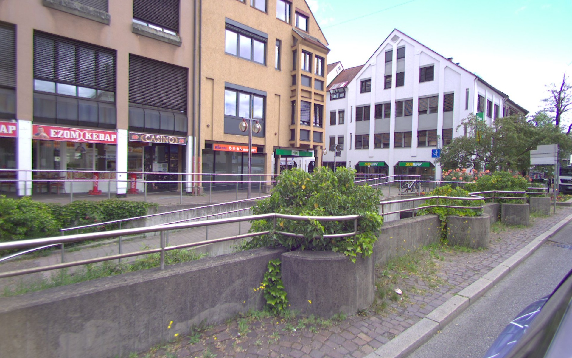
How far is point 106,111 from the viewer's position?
510 inches

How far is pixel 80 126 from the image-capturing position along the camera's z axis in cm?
1287

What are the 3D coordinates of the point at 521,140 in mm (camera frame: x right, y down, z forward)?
(15437, -2199, 19078)

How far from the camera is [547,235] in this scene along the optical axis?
725cm

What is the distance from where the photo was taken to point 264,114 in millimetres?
18734

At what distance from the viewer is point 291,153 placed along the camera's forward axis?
2030 cm

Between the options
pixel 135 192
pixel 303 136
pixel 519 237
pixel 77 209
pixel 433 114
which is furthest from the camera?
pixel 433 114

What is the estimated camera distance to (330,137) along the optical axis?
132 feet

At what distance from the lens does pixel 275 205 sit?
3.89 meters

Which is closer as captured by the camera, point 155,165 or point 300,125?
point 155,165

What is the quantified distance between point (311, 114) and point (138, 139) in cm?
1105

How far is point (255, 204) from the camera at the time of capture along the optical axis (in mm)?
4045

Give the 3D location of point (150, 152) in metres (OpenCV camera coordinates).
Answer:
(-7.36, -1.26, 16.56)

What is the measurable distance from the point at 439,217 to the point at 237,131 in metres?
13.3

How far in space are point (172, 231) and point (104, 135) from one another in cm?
523

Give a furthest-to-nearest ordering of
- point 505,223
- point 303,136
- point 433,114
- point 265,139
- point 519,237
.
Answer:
point 433,114 > point 303,136 > point 265,139 > point 505,223 > point 519,237

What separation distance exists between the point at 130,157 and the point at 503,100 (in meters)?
38.7

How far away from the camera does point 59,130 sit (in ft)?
38.9

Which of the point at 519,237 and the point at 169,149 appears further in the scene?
the point at 169,149

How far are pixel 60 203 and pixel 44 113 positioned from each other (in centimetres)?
342

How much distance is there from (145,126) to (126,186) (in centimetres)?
384

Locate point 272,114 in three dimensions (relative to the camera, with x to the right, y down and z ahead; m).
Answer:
(-0.60, -3.80, 19.00)

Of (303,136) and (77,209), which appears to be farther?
(303,136)
